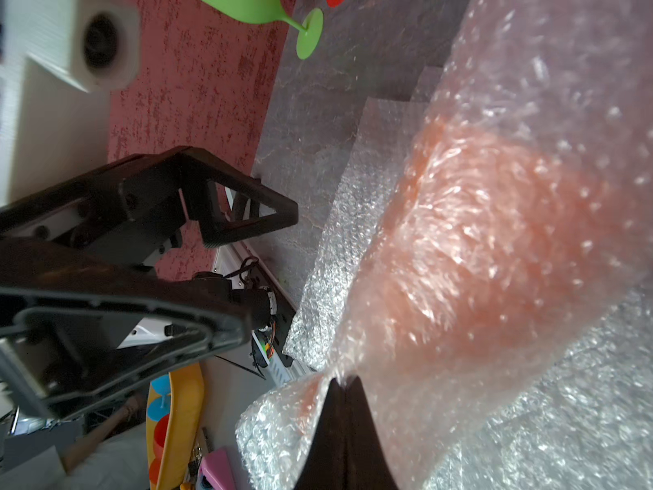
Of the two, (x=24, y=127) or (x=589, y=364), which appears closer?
(x=24, y=127)

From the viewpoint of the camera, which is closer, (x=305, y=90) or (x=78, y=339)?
(x=78, y=339)

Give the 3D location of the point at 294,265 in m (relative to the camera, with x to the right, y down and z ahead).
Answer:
(-0.049, 0.030, 0.441)

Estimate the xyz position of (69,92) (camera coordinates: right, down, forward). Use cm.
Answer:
(-10.6, -5.9, 11.8)

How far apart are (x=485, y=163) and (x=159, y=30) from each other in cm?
63.2

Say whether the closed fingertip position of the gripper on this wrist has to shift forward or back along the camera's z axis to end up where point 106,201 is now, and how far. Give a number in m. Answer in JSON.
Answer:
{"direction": "forward", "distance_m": 0.042}

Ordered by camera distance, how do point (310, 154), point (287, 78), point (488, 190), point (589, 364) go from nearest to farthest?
point (488, 190), point (589, 364), point (310, 154), point (287, 78)

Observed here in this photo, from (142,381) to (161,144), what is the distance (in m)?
0.568

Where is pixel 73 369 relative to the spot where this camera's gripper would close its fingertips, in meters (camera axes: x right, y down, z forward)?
(-0.100, -0.005, 0.013)

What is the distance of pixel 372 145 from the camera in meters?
0.305

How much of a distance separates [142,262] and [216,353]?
0.091 meters

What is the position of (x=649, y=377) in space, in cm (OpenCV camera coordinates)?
(18.5, 7.0, 14.8)

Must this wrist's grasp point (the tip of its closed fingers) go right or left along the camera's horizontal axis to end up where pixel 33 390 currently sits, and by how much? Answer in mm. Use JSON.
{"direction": "left", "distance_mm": 106}

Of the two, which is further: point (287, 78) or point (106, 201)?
point (287, 78)

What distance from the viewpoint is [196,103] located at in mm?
566

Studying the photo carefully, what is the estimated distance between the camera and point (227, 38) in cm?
54.9

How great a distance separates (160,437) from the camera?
736 millimetres

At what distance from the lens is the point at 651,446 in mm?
146

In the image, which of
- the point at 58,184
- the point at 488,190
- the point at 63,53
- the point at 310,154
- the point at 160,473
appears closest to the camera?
the point at 488,190

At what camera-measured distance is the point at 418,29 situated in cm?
29.1

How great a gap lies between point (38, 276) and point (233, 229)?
0.115 metres

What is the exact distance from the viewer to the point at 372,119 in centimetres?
30.5

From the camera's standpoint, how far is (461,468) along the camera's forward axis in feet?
0.721

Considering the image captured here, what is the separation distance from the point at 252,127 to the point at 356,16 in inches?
13.71

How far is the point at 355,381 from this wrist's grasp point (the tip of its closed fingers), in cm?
1.1

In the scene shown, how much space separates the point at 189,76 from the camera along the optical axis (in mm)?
542
